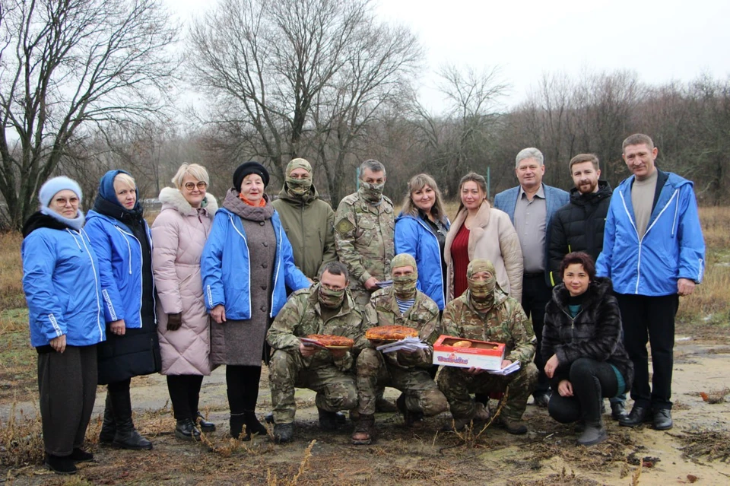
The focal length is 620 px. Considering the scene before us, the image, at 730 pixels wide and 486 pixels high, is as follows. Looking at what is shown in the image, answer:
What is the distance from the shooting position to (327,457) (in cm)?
423

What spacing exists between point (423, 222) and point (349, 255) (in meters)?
0.73

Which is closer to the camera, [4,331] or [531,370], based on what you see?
[531,370]

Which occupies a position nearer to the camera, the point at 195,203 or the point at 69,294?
the point at 69,294

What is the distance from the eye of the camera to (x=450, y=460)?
4.15m

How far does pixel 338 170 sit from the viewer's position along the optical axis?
31688mm

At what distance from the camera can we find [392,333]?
4473 mm

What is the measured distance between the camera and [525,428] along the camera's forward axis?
15.4 ft

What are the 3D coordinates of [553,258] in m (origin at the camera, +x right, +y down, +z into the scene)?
(1.56, 0.13, 5.13)

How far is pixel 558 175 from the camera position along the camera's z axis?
3950 cm

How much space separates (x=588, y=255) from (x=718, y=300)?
7988 millimetres

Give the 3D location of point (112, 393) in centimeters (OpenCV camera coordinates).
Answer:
(-180, 107, 441)

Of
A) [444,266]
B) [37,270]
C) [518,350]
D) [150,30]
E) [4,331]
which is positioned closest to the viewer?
[37,270]

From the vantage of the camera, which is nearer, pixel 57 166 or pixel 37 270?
pixel 37 270

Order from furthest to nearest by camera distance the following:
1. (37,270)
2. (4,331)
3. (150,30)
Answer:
(150,30), (4,331), (37,270)

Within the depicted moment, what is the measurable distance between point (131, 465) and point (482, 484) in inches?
90.5

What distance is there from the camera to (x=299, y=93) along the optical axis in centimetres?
3103

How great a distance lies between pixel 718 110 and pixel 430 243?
36.6 metres

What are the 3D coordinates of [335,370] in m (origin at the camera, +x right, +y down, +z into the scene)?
(-0.23, 0.99, 4.80)

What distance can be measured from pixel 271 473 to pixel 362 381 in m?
1.01

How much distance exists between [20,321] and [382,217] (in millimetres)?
7793

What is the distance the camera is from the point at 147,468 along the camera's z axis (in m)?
4.03

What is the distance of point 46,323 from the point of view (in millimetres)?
3732
